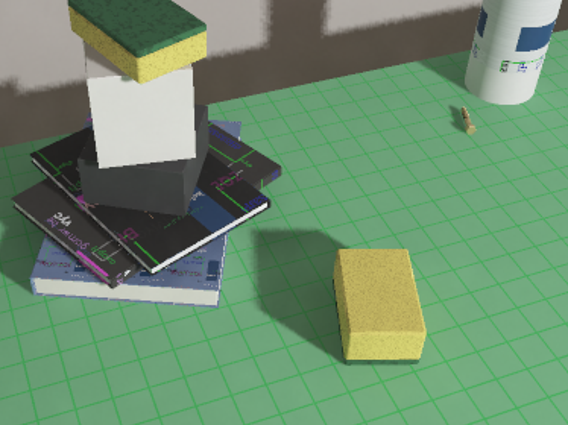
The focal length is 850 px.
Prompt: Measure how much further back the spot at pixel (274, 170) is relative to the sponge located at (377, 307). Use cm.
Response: Around 12.4 centimetres.

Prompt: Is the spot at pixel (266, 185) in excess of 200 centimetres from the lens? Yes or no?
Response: No.

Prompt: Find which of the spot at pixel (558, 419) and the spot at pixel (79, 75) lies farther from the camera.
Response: The spot at pixel (79, 75).

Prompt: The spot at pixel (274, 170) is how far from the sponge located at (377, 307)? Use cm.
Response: Around 18.5 centimetres.

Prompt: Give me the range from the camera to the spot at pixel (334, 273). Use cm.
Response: Around 71.4 centimetres.

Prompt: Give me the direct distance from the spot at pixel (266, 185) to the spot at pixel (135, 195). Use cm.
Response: Around 15.2 centimetres.

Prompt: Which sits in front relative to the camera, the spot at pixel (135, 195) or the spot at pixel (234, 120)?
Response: The spot at pixel (135, 195).

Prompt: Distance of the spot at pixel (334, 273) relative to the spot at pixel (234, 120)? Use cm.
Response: Around 24.8 centimetres.

